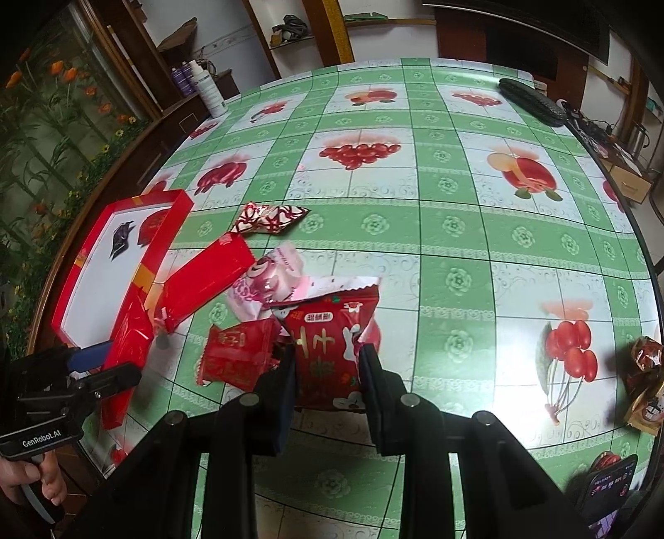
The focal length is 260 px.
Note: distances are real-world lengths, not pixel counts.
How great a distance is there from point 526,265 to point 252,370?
0.220 metres

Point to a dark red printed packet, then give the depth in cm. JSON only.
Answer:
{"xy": [332, 353], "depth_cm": 9.9}

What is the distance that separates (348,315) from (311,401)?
0.040m

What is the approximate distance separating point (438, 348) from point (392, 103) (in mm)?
361

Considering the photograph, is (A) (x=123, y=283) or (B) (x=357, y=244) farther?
(A) (x=123, y=283)

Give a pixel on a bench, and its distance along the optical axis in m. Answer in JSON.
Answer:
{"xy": [456, 231], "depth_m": 0.189}

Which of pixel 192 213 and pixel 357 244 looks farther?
pixel 192 213

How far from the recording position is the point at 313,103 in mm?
367

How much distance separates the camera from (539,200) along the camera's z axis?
18.0cm

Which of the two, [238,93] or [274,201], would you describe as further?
[238,93]

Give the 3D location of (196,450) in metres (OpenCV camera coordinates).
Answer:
(-0.043, 0.055, 0.063)

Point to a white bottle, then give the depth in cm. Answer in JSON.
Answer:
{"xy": [209, 93], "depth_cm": 41.8}

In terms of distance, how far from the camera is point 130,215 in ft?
1.104

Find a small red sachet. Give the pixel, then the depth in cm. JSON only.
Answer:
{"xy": [236, 356], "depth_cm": 16.1}

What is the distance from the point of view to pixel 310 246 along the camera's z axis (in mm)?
216

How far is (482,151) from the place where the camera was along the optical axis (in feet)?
0.736

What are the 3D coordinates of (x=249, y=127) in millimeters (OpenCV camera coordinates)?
(-139, -284, 376)

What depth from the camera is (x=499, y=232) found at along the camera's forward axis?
0.584 ft

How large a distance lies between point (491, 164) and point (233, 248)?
28.3 cm

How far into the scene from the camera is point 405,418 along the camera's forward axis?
7.0 centimetres

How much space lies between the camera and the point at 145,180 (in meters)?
0.930
